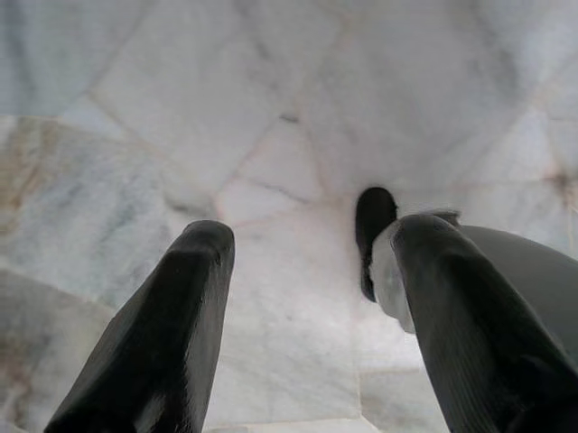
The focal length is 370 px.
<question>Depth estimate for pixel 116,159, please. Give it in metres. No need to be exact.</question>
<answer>Around 0.66 m.</answer>
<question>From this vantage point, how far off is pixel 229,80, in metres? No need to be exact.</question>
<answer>It's roughly 0.63 m from the lens.</answer>
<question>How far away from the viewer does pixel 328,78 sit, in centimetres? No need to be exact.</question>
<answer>61 cm or so.</answer>
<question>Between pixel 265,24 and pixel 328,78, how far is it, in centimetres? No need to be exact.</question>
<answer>Roughly 14 cm.</answer>
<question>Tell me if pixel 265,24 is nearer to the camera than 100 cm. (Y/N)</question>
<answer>Y</answer>
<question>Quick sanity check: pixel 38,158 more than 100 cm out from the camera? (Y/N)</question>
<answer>N</answer>
